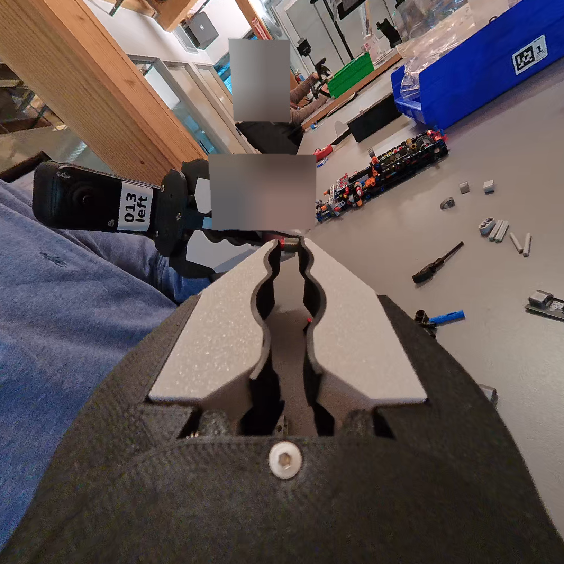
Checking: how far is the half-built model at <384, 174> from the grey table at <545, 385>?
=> Approximately 35.3cm.
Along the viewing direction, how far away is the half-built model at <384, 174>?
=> Approximately 42.1cm.
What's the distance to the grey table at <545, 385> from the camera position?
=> Approximately 14.9cm.
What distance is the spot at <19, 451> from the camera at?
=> Approximately 20.7cm.
